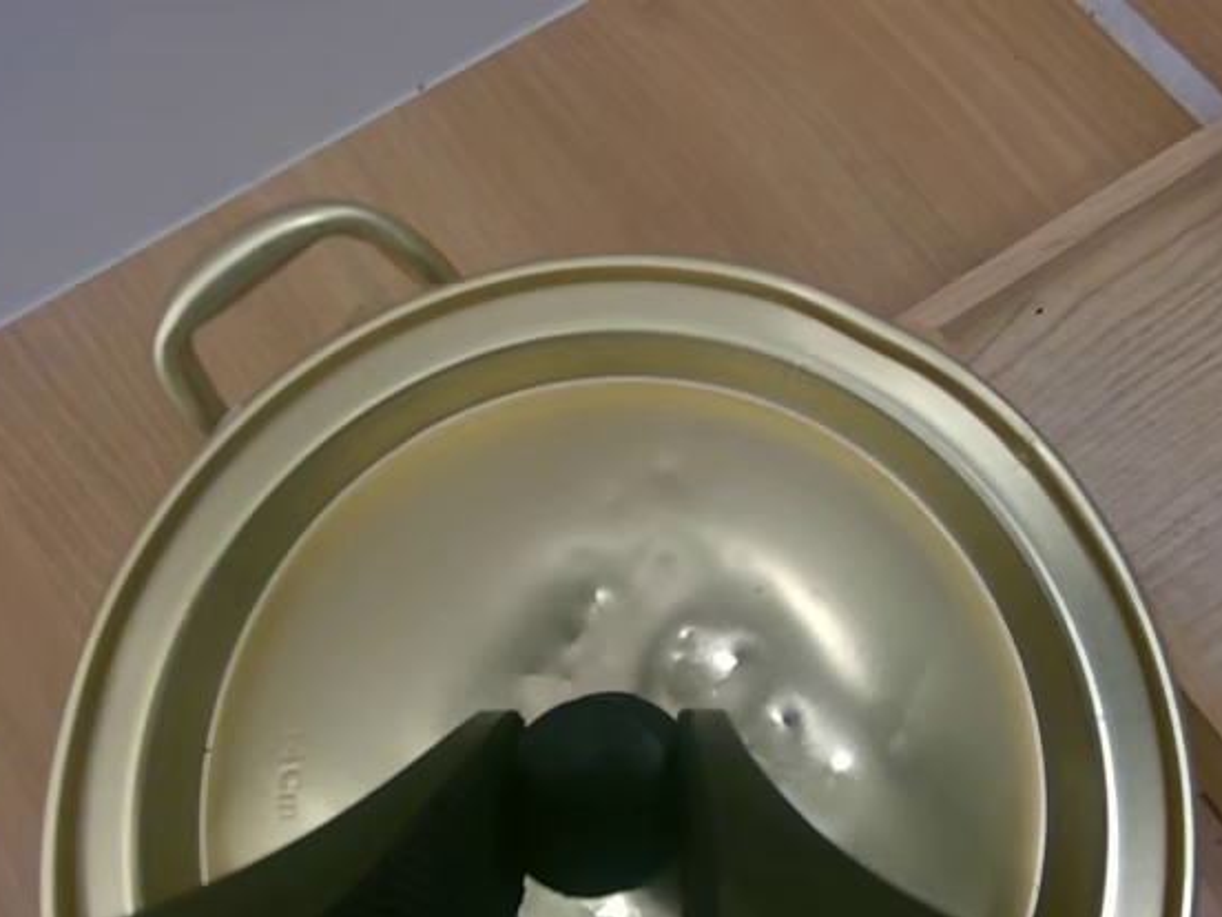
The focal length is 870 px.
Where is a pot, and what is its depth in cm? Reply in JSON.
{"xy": [674, 481], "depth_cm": 14.7}
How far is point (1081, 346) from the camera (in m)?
0.220
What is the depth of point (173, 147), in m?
0.255
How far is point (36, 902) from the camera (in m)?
0.200
